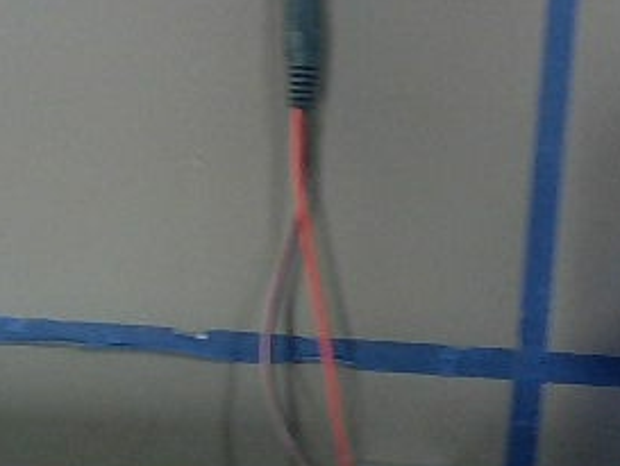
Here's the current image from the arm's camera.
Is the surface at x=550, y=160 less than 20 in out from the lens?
yes
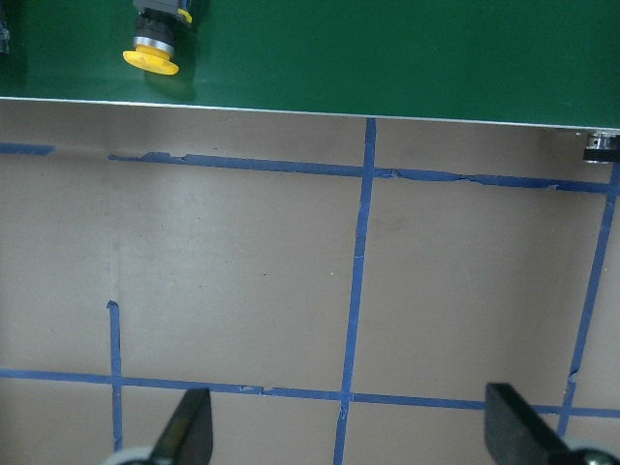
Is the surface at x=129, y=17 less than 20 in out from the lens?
yes
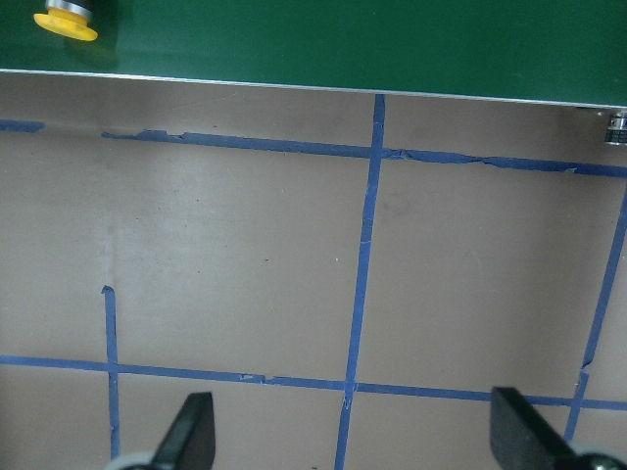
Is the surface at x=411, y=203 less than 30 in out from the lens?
yes
